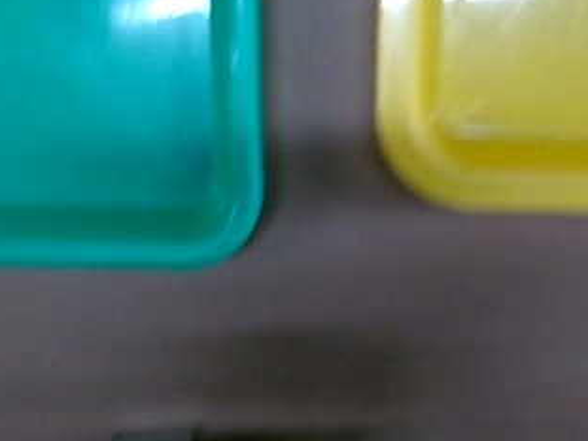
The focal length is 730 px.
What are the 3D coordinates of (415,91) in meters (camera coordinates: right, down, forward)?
(0.044, -0.047, 0.266)

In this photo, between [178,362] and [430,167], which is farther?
[178,362]

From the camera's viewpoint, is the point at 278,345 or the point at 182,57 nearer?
the point at 182,57

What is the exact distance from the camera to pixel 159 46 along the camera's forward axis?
290mm

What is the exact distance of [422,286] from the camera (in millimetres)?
303

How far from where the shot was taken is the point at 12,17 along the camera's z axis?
29.2cm

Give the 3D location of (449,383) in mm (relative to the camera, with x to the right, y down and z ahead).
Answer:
(67, 70, 310)

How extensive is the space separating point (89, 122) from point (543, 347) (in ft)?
0.684

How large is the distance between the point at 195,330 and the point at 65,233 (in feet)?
0.214

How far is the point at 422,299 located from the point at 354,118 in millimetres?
81

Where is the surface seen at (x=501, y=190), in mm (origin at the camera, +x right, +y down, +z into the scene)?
(79, -11, 272)

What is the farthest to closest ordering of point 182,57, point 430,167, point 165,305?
1. point 165,305
2. point 182,57
3. point 430,167

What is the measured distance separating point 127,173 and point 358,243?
97 millimetres

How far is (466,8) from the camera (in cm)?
28.0

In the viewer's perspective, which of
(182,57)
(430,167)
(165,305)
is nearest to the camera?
(430,167)

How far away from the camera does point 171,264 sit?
0.286 meters

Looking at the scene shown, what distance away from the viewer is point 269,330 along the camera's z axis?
0.310m

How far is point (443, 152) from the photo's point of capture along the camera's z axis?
272 millimetres

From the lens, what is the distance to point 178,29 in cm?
28.8

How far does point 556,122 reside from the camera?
11.27 inches

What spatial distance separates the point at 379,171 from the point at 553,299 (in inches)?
3.63

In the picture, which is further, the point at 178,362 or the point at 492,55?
the point at 178,362

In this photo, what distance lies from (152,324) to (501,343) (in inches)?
5.85
